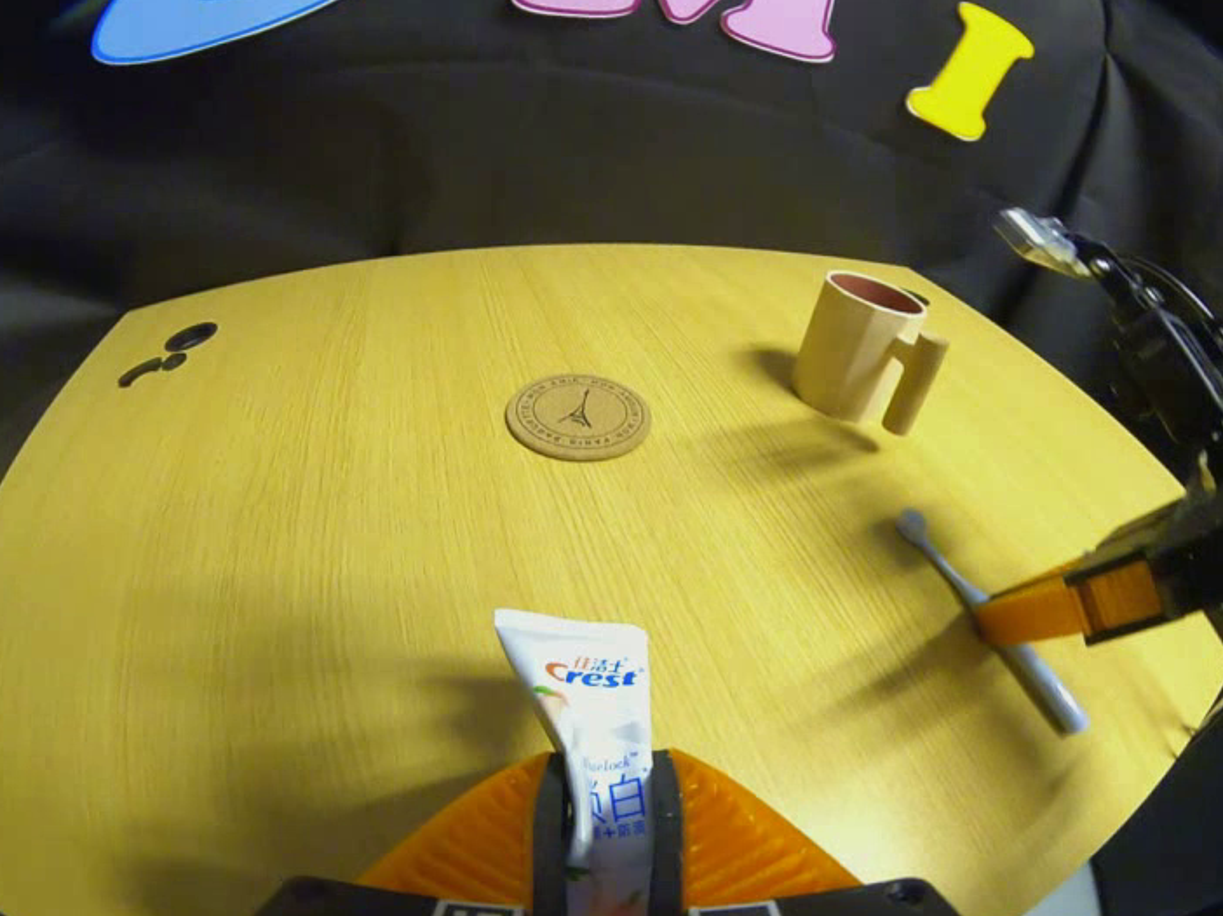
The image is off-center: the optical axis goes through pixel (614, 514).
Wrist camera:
From the gripper camera's point of view, where exactly is the toothpaste? Please answer with x, y, z in centimetres using the axes x right, y down, z forward. -> -0.9, 4.1, 14.1
What are the coordinates, in centimetres, of the beige cup in a camera-centered frame with axes x right, y down, z forward? -> 16.2, -15.1, 31.3
